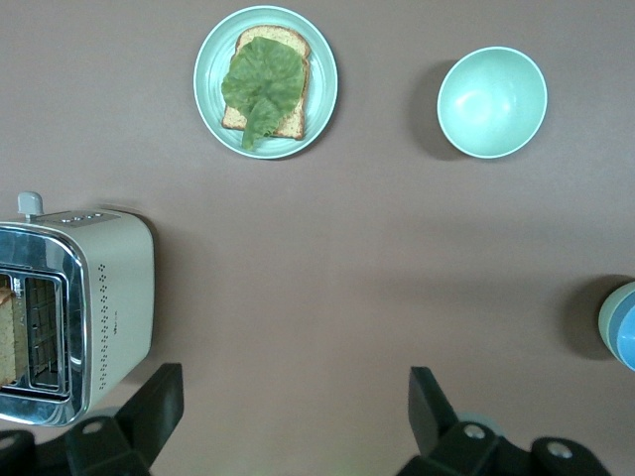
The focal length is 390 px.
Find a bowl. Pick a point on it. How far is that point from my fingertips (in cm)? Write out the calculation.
Where the fingertips would meet: pixel (296, 387), depth ~ 16.4 cm
Bowl: pixel (492, 94), depth ~ 51.5 cm
Ahead = object depth - fingertip depth = 51.5 - 16.4 = 35.1 cm
Right of the fingertips ~ 24.2 cm
Down from the fingertips ~ -26.1 cm
Straight-line distance = sqrt(ahead**2 + right**2 + down**2) = sqrt(35.1**2 + 24.2**2 + (-26.1)**2) = 50.0 cm
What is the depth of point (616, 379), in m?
0.590
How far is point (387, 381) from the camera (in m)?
0.616
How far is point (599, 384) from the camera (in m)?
0.593
